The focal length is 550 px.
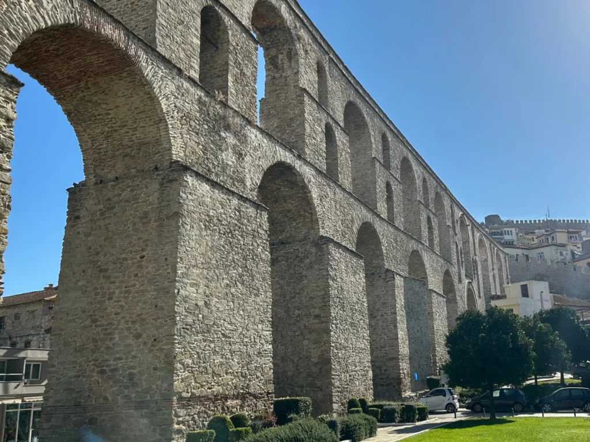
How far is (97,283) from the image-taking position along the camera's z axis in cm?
1202

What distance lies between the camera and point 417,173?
3394 centimetres

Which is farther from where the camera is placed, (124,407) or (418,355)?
(418,355)

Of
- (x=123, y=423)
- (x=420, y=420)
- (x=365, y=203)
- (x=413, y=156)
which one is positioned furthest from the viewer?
(x=413, y=156)

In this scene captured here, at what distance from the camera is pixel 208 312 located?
1195 centimetres

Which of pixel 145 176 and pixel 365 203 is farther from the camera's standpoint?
pixel 365 203

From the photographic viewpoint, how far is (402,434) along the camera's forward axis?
14984 mm

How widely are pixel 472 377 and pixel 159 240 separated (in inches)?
527

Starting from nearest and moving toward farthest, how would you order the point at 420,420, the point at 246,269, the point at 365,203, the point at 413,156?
the point at 246,269 → the point at 420,420 → the point at 365,203 → the point at 413,156

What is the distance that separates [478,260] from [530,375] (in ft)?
97.6

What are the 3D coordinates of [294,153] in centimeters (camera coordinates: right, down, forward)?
(-1, -219, 1786)

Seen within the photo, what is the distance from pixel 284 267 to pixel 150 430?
8831mm

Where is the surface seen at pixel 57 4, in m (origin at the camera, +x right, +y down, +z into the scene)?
(-4.16, -3.79, 9.69)

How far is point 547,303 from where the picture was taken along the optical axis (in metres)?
53.1

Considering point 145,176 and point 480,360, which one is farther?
point 480,360

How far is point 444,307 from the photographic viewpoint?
33.4 metres

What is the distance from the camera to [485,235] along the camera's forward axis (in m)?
54.8

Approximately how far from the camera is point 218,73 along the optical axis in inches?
596

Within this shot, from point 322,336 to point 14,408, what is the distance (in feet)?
35.5

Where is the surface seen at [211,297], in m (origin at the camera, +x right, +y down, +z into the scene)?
(-1.83, 1.68, 12.16)

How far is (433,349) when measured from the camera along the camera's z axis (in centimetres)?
3061

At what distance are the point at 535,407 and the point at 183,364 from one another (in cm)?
1729

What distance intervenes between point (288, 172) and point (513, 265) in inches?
2474
